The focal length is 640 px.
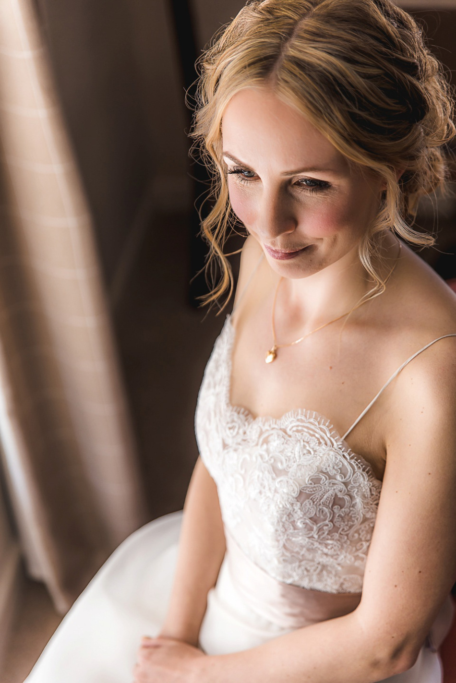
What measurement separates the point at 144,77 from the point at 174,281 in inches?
45.3

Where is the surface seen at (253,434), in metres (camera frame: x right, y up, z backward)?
(0.04, -0.14, -0.97)

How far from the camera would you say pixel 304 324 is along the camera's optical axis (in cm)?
102

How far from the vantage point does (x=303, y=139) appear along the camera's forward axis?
0.72 metres

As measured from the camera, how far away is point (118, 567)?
128 centimetres

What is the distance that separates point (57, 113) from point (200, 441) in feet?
2.17

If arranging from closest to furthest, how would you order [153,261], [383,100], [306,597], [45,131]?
[383,100]
[306,597]
[45,131]
[153,261]

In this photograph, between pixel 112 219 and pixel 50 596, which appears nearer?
pixel 50 596

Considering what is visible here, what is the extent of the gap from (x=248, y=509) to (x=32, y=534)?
911 millimetres

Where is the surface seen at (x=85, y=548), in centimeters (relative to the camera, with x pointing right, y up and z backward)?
(-42, -61, -187)

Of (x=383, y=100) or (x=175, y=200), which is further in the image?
(x=175, y=200)

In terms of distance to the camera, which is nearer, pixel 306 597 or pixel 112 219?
pixel 306 597

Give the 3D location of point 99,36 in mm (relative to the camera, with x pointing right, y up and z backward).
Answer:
(-572, 1354, -2820)

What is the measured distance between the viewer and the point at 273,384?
3.27 feet

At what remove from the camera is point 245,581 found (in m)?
1.08

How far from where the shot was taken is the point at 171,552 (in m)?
1.32

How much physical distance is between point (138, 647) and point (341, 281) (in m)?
0.72

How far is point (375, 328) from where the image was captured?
898 mm

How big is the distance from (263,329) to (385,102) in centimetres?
47

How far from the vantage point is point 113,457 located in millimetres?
1690

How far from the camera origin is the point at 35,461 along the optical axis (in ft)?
5.19

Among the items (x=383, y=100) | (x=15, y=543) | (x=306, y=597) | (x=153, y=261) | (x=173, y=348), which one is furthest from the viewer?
(x=153, y=261)

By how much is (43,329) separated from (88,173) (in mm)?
1362
